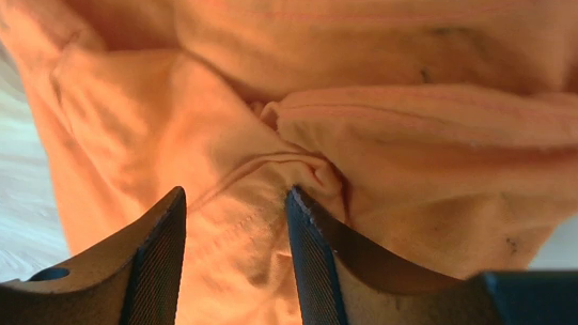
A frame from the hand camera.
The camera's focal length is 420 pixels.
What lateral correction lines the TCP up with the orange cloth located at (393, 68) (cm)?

right by 4

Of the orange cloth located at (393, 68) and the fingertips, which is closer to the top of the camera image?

the orange cloth located at (393, 68)

